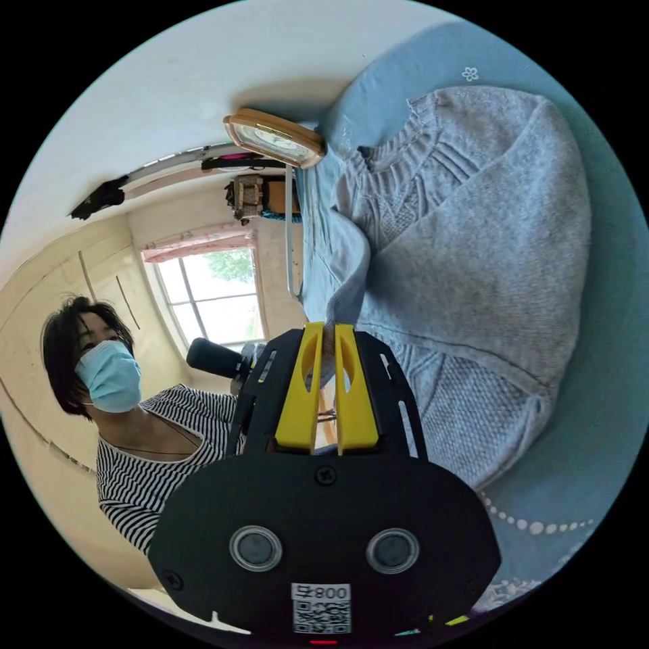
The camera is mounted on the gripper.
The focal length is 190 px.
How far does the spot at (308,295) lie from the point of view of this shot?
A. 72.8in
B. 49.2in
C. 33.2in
B.
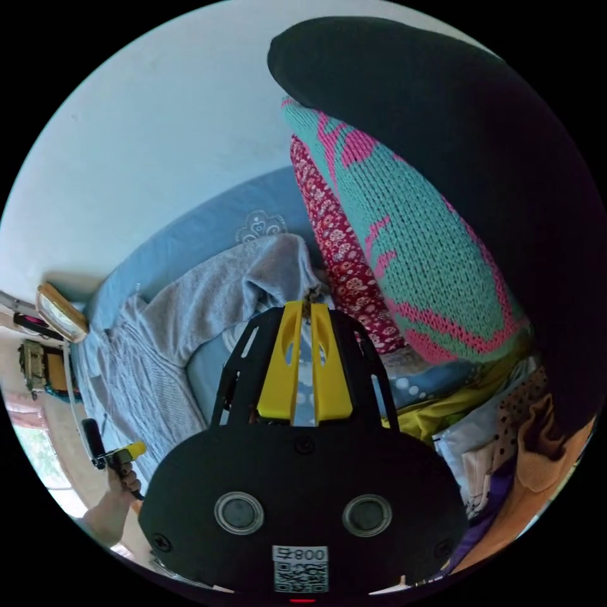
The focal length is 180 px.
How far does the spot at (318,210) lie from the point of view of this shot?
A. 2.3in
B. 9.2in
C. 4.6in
B.
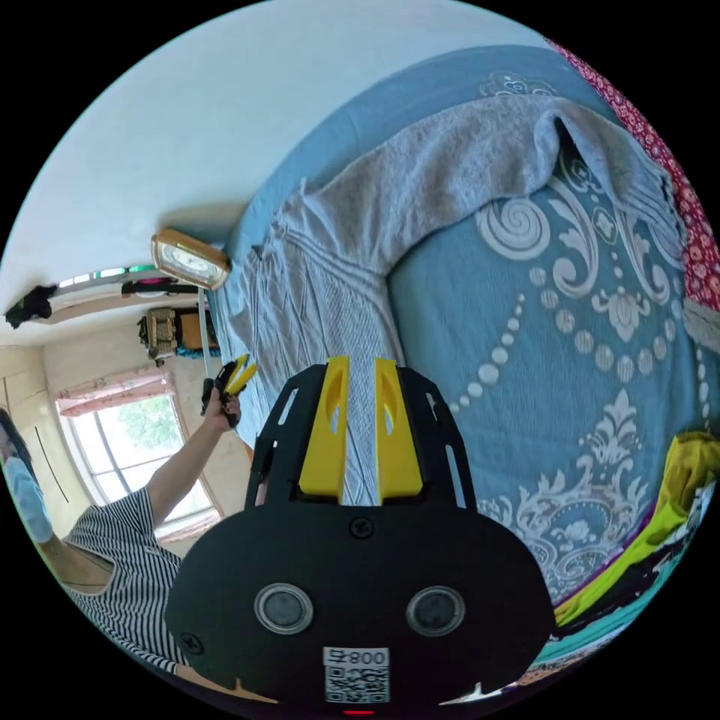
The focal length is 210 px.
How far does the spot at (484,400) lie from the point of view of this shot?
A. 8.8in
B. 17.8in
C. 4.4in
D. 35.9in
A.
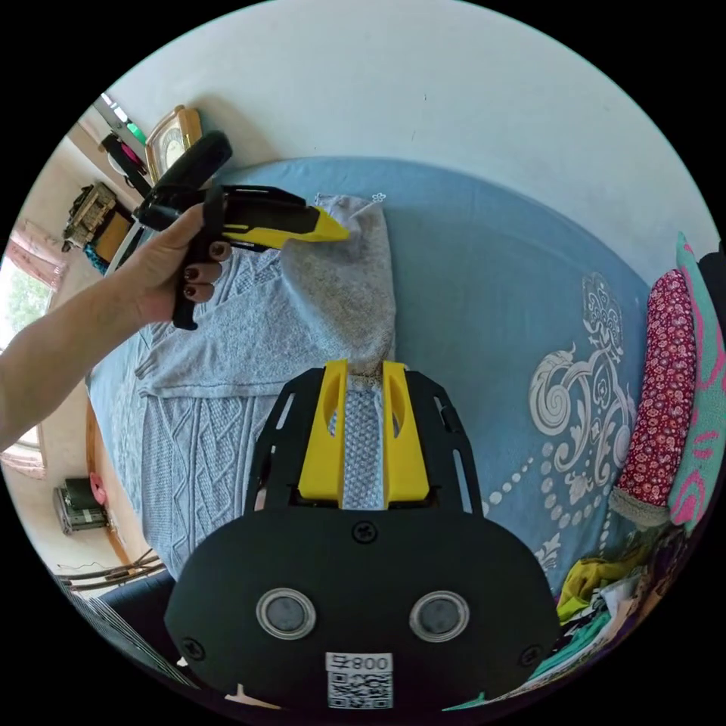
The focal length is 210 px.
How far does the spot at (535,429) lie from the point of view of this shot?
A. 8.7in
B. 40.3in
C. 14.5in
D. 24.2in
A.
